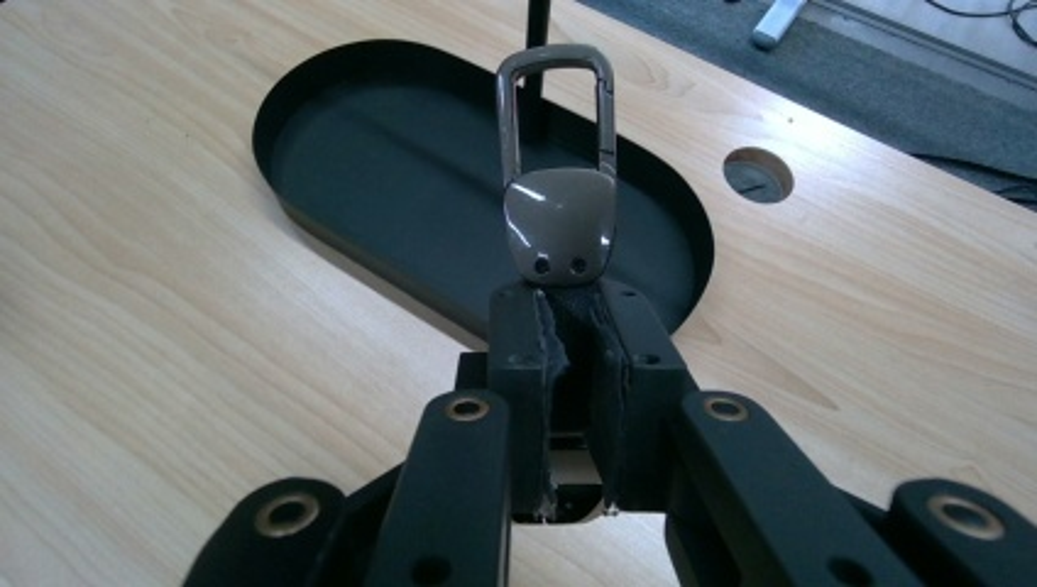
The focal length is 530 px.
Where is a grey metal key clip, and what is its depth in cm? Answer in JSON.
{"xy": [558, 201], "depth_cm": 10.9}
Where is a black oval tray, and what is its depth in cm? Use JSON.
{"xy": [375, 140], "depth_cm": 36.3}
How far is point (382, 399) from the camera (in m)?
0.285
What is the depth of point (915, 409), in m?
0.298
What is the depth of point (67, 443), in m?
0.267
